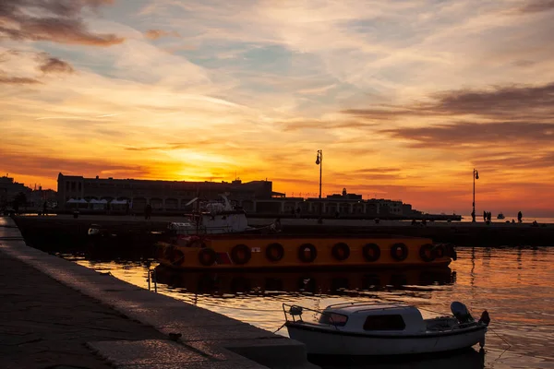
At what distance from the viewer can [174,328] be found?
14.2 meters

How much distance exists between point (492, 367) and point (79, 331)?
44.2 feet

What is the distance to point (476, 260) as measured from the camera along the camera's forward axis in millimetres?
62656

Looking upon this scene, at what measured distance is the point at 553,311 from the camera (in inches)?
1273

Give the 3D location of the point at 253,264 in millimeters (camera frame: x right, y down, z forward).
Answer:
(-1651, 5601, 46719)

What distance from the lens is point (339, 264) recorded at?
49.7 metres

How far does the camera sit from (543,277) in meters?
48.6

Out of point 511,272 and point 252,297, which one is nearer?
point 252,297

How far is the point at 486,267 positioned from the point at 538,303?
21.0 metres

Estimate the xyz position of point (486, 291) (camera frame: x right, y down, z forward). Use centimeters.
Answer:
(1238, 637, 3944)

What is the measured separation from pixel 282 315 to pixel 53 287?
11.3 meters

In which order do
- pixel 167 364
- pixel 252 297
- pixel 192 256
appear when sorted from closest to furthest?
pixel 167 364 < pixel 252 297 < pixel 192 256

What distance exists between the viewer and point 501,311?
3169cm

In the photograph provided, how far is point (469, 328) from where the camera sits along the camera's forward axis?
73.0 ft

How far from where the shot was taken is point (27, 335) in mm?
12984

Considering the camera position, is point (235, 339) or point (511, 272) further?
point (511, 272)

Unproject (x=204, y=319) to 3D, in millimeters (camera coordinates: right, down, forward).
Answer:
(-1670, 3116, 15344)

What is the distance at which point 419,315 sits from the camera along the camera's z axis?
2133cm

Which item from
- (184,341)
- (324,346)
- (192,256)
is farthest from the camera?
(192,256)

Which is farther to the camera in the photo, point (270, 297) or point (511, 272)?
point (511, 272)

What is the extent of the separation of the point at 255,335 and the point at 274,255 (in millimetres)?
34149

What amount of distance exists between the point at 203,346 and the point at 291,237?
36.7 m

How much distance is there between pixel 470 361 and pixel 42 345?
14634mm
